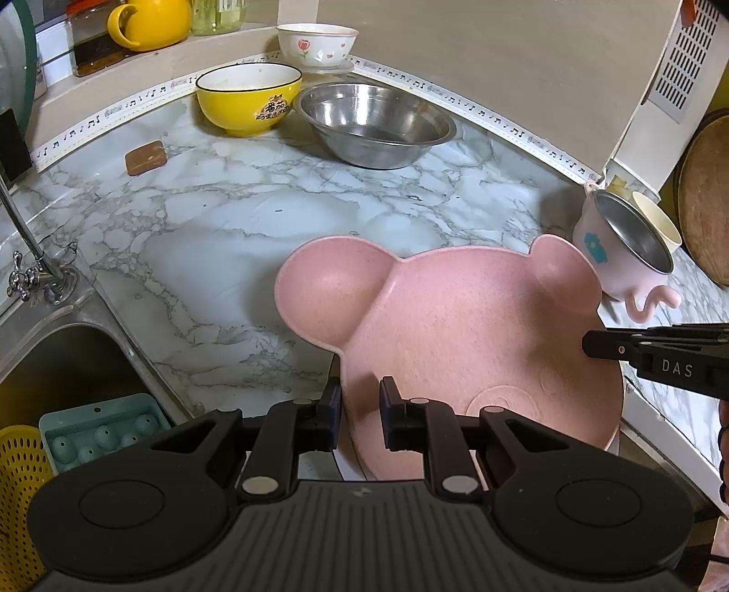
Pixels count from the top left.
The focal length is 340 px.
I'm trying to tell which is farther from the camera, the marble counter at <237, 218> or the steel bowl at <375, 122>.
the steel bowl
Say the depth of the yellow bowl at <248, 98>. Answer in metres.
roughly 0.295 metres
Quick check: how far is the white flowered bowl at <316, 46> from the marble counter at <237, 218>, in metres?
roughly 0.255 metres
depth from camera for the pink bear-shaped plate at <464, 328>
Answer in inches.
roughly 7.8 inches
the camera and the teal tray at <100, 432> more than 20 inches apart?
no
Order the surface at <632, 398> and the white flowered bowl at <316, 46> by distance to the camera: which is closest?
the surface at <632, 398>
